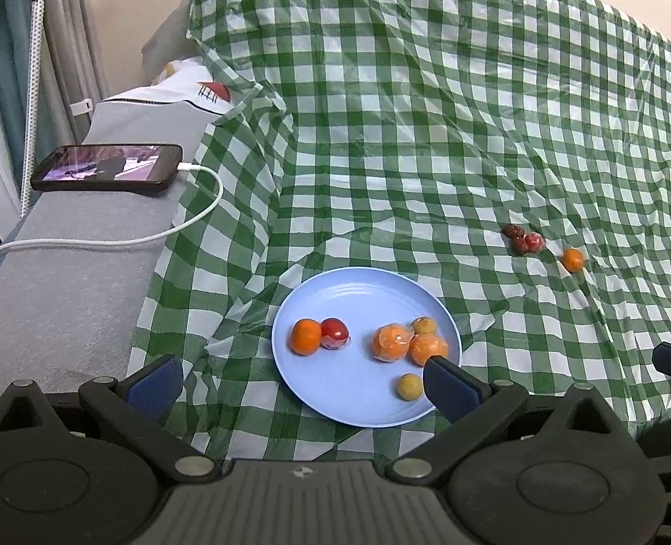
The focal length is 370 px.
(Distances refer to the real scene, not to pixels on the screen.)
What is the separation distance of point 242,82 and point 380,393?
1.535 feet

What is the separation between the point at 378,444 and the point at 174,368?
0.250 m

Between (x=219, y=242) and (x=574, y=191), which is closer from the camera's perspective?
(x=219, y=242)

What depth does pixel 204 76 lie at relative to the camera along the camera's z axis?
1.656ft

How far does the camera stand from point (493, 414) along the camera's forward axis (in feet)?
0.261

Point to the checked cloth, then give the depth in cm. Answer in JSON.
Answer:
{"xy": [440, 110], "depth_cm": 60.9}

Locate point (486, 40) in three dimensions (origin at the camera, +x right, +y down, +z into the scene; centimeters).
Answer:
(30.2, -44.5, 57.3)

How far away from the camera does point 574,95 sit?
61.1 cm

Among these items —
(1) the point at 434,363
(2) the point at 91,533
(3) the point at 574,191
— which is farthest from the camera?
(3) the point at 574,191

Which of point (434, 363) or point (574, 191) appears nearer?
point (434, 363)

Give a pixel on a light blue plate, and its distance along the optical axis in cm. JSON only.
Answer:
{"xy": [357, 398], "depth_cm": 34.7}

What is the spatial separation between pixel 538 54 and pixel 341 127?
1.487 ft

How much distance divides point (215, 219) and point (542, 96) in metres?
0.686

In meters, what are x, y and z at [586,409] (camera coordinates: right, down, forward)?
(0.068, 0.036, 0.077)

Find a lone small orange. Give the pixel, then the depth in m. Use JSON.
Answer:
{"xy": [572, 260], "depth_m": 0.492}

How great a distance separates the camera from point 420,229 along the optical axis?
0.538 m

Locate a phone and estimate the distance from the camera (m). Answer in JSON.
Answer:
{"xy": [107, 167], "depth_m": 0.303}

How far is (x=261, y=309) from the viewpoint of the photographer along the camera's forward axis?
1.332 ft

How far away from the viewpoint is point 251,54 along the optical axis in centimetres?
58.2

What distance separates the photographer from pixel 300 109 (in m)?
0.630

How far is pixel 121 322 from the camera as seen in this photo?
9.29 inches
